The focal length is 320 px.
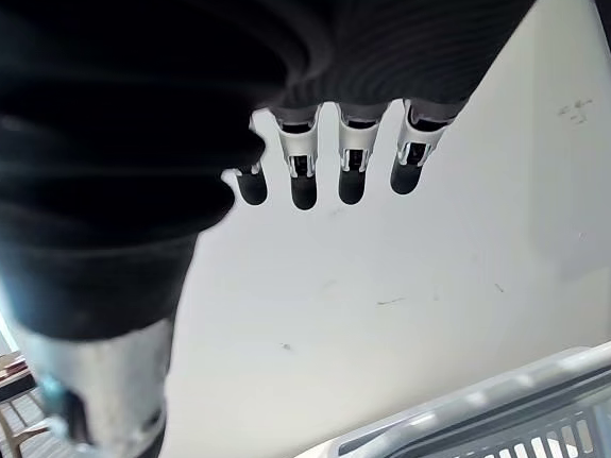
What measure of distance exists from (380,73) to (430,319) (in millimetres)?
503

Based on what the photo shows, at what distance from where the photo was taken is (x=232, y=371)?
52.7 centimetres

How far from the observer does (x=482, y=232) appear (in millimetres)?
498

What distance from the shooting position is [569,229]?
0.492 meters

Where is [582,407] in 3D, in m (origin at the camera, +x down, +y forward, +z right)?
(0.100, 0.175, 0.155)

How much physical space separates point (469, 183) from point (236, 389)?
0.498m

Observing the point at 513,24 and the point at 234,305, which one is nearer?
the point at 513,24

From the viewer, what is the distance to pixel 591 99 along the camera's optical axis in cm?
47.8

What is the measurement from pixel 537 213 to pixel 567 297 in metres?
0.140

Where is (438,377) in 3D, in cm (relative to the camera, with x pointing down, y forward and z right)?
(23.9, 50.9, 21.3)

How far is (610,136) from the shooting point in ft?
1.576

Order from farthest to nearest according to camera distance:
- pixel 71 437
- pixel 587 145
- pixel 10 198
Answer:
pixel 587 145
pixel 71 437
pixel 10 198

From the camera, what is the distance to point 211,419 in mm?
532

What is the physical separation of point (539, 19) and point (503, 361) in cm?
51.0

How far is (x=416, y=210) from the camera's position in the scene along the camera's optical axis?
502 millimetres

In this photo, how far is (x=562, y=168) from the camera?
48.8 centimetres

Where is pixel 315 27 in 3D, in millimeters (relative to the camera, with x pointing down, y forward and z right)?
(-34, 56, 2)

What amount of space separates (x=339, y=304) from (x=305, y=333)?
0.241ft

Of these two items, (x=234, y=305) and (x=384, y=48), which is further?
(x=234, y=305)

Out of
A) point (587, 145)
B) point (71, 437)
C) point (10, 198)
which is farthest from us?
point (587, 145)

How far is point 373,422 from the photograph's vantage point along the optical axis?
20.34 inches

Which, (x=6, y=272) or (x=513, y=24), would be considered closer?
(x=6, y=272)

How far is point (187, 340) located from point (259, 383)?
0.141m
